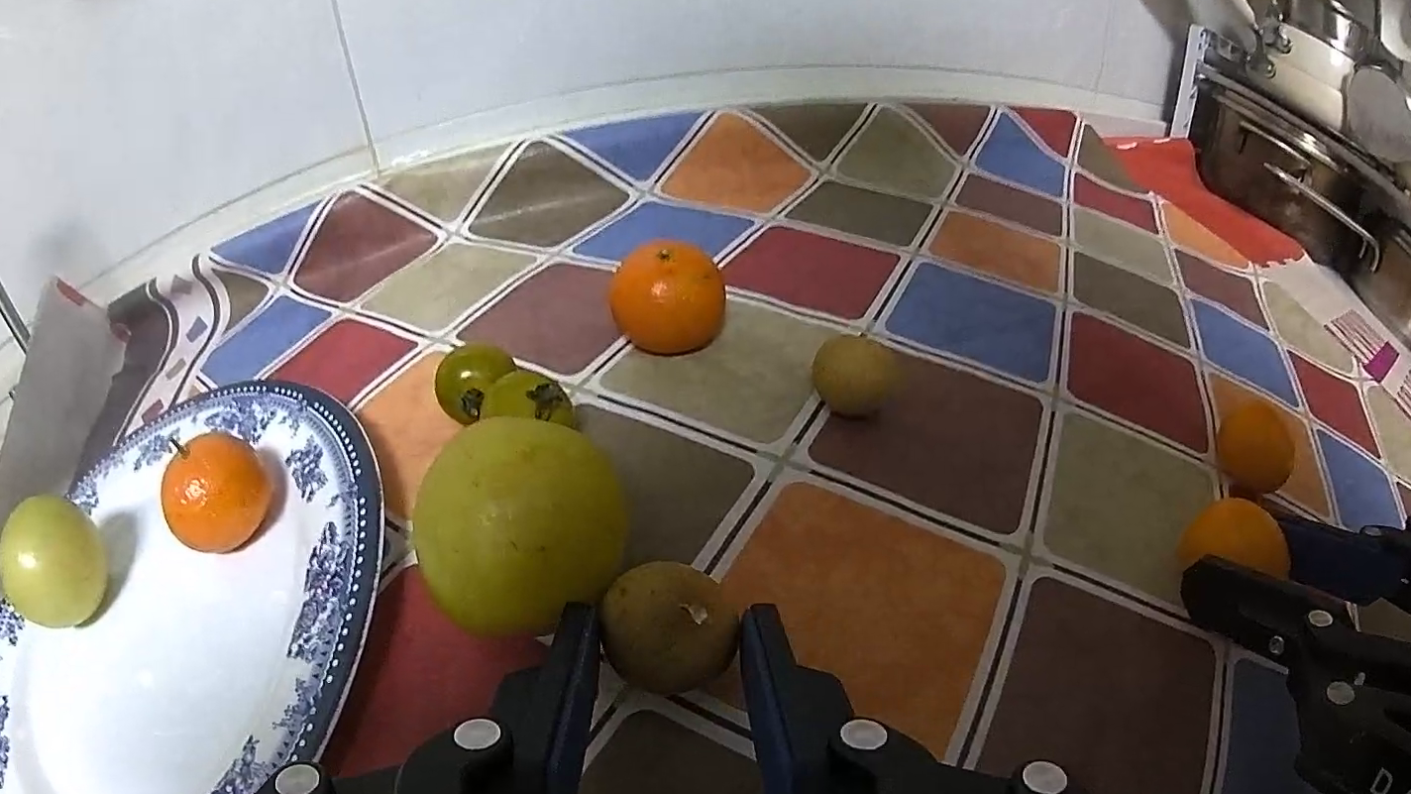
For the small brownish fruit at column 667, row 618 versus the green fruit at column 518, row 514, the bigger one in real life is the green fruit.
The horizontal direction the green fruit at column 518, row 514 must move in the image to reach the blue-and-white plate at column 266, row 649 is left.
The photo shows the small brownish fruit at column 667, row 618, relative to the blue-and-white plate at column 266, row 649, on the right.
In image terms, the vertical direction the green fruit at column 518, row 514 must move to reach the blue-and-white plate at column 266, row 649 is down.
